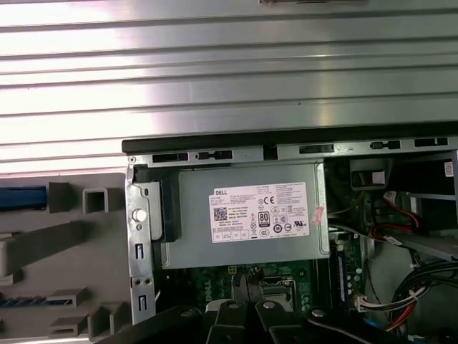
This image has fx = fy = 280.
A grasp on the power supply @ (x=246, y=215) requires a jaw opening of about 7.6 cm.
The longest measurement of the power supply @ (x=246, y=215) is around 10.6 cm.
